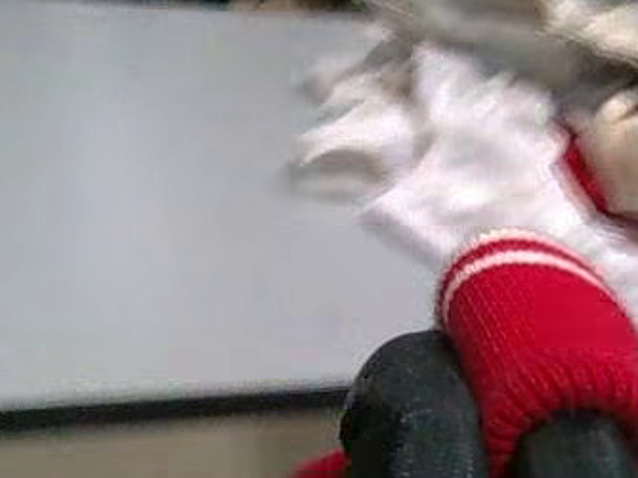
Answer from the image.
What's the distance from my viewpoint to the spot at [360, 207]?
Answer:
Roughly 16.2 in
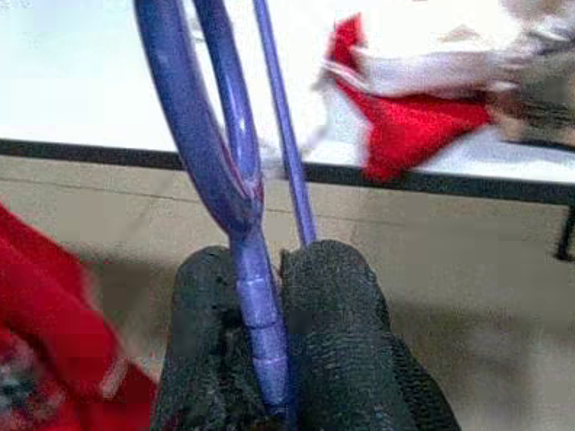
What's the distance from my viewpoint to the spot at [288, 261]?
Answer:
Roughly 3.4 in
